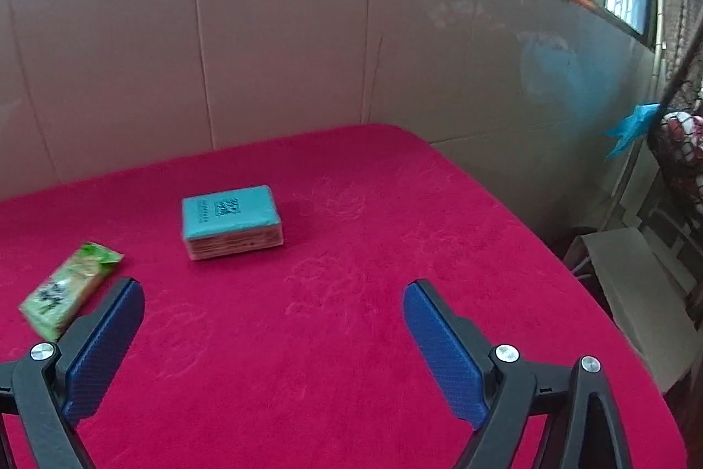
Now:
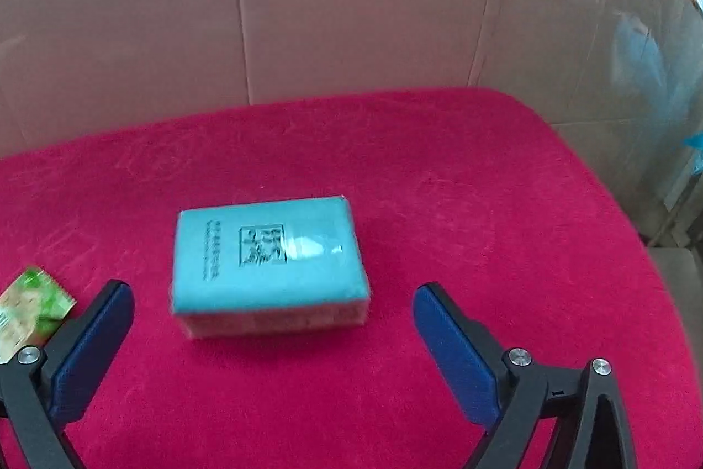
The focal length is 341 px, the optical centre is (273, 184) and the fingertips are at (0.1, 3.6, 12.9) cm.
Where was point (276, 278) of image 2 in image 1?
[235, 220]
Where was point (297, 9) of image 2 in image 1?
[240, 84]
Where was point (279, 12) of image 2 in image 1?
[229, 87]
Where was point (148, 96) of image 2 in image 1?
[150, 144]
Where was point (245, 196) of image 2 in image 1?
[216, 190]
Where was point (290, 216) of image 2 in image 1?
[239, 194]
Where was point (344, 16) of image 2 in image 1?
[270, 86]
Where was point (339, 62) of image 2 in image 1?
[268, 116]
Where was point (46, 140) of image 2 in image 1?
[76, 177]
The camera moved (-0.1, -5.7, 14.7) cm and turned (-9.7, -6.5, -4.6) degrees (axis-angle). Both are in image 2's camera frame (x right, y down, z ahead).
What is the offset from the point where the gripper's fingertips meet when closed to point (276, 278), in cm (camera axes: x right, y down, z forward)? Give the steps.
In image 1: (235, 220)
Lens distortion: small
With the camera's turn undone = (235, 220) rotated by (9.7, 6.5, 4.6) degrees = (274, 160)
Shift in y = 160 - 278 = -118 px
Pixels from centre = 160 - 184 = -24 px
Depth = (focal length * move down - pixels from centre * move ahead) / shift = (341 * (-5.7) - (-24) * 14.7) / (-118) = (-1943.7 - (-352.8)) / (-118) = -1590.9 / (-118) = 13.5 cm
Right of the camera = (x - centre x) * depth / focal length = (276 - 273) * 13.5 / 341 = 0.1 cm
Down from the camera = (y - centre y) * depth / focal length = (278 - 184) * 13.5 / 341 = 3.7 cm
From the fingertips = (right, down, depth) - fingertips = (0.1, 3.7, 13.5) - (0.1, 3.6, 12.9) = (0.0, 0.1, 0.6) cm
Would the fingertips close on that exact spot? maybe
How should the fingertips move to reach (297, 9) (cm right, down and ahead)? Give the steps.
In image 1: (240, 84)
Lens distortion: too large to triangulate
Depth ≈ 20.7 cm
Right of the camera ≈ 1.6 cm
Down from the camera ≈ -11.7 cm
From the fingertips = (right, down, depth) - fingertips = (1.6, -11.7, 20.7) - (0.1, 3.6, 12.9) = (1.5, -15.3, 7.8) cm
Would the fingertips close on that exact spot? no
